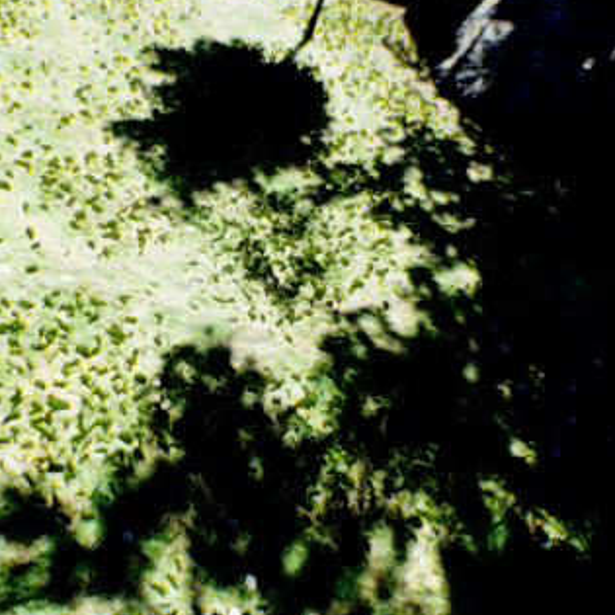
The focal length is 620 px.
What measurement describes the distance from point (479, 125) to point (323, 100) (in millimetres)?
2791

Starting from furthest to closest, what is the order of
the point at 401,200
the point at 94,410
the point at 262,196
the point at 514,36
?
1. the point at 514,36
2. the point at 401,200
3. the point at 262,196
4. the point at 94,410

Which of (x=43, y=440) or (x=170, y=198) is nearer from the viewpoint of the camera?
(x=43, y=440)

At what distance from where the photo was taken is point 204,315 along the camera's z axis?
524 centimetres

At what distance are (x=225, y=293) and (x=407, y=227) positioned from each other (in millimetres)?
2734

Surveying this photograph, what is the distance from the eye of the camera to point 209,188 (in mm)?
6591

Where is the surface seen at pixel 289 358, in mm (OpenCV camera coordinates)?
(-173, 409, 5298)

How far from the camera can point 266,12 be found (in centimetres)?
1088

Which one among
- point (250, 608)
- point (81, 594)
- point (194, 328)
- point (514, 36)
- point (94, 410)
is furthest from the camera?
point (514, 36)

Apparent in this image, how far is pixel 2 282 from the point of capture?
4.39 m

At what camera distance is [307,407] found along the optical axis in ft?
16.4

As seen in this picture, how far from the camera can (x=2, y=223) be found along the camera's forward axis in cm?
483

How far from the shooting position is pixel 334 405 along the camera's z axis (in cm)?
510

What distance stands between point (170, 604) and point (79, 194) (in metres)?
3.56

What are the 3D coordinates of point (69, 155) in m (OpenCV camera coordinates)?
(-2.39, -1.53, 5.92)

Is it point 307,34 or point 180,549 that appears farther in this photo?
point 307,34

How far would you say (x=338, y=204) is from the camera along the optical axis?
708cm

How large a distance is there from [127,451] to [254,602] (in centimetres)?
118

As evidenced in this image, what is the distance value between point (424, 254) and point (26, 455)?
4796mm

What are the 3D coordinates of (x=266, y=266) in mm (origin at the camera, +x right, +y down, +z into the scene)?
(-420, -413, 6019)

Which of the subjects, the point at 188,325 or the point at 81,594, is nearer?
the point at 81,594

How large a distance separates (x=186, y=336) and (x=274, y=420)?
0.98 m

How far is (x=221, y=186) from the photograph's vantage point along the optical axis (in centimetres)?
669
